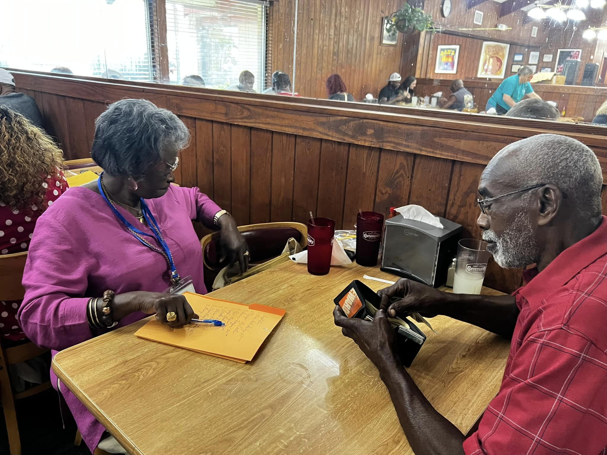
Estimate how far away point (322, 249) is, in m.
1.523
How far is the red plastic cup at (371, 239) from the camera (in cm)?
161.6
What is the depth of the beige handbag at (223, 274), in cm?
180.7
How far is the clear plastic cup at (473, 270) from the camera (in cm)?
139.9
